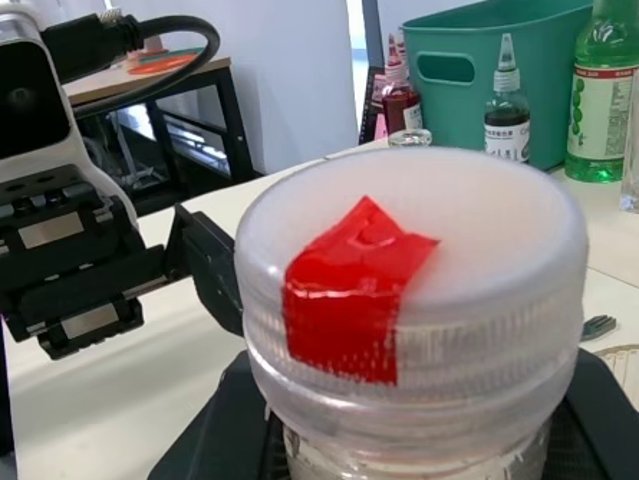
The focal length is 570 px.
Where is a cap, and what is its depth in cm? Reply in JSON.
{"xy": [409, 273], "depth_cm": 5.5}
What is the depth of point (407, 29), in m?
0.567
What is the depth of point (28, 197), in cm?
17.3
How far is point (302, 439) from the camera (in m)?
0.065
